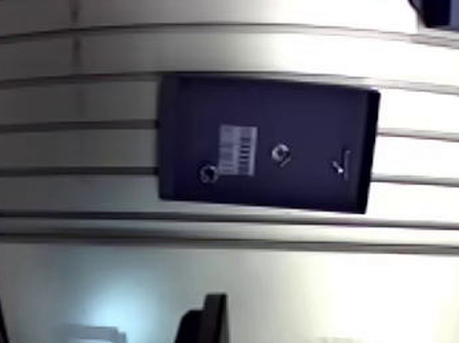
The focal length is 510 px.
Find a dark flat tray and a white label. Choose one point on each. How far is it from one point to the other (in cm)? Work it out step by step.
Dark flat tray: pixel (184, 121), depth ≈ 50.0 cm
White label: pixel (240, 149), depth ≈ 50.9 cm
Offset in the image plane ≈ 6.3 cm
Depth offset = 50.9 − 50.0 = 0.9 cm
Straight-line distance = √(offset in the image plane² + depth offset²) = √(6.3² + 0.9²) = 6.4 cm
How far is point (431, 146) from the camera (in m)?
0.513
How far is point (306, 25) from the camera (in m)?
0.474
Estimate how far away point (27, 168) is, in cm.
52.2
